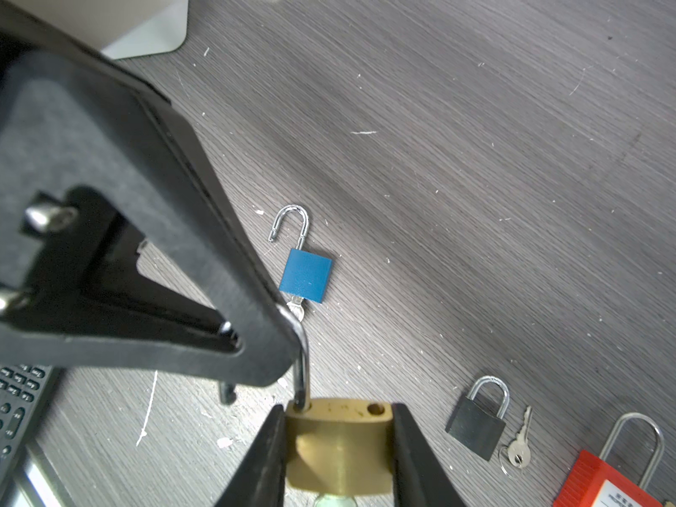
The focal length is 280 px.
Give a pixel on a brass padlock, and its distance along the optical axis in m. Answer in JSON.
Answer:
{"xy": [337, 442], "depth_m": 0.085}

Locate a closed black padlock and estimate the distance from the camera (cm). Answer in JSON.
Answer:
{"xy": [476, 428], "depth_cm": 19.7}

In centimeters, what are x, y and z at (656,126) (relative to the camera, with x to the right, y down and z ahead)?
(26.6, -9.9, 23.8)

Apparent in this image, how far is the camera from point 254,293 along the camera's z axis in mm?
74

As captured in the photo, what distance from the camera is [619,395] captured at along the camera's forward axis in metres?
0.204

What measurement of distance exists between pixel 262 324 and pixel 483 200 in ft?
0.742

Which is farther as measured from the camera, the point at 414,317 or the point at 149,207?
the point at 414,317

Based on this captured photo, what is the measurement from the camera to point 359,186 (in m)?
0.253

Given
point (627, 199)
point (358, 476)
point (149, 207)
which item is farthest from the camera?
point (627, 199)

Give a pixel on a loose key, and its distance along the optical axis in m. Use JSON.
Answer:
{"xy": [518, 442], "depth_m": 0.202}

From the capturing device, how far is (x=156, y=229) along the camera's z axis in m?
0.063

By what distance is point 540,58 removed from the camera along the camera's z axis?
0.854 feet

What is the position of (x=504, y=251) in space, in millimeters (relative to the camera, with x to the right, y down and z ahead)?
(135, -2, 230)

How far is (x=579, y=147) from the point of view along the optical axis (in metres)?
0.241

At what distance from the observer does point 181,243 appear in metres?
0.065

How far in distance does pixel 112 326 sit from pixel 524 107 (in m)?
0.319

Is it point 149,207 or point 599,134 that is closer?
point 149,207

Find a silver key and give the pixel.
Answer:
[297,307]

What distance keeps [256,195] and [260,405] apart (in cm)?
16.7

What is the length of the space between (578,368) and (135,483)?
351 millimetres

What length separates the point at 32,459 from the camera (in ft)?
0.763
